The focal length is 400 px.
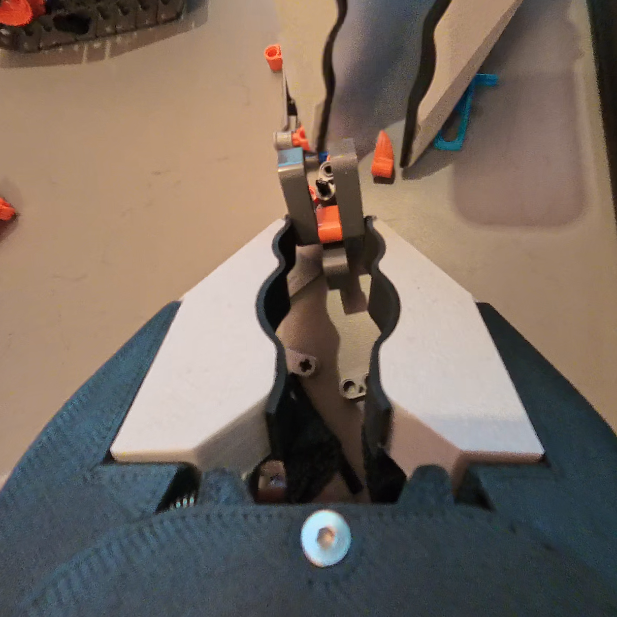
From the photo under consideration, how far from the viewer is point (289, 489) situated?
154mm

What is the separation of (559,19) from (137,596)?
0.224m

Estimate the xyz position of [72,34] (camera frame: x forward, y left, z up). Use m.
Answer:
(0.208, 0.130, 0.153)

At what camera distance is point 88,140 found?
0.657ft

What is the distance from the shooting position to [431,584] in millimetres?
49

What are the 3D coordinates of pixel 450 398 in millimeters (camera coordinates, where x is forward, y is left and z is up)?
(72, -26, -15)

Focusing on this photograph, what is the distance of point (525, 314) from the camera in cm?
14.2

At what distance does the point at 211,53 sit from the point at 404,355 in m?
0.191

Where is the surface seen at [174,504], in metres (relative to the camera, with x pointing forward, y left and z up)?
(0.065, 0.020, -0.028)

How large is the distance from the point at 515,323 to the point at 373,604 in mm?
120

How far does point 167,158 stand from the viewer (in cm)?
18.8

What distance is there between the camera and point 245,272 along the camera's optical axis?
10.4 cm

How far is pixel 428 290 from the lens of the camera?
9.6cm

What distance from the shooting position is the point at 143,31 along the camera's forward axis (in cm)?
20.2

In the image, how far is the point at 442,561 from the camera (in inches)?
1.99
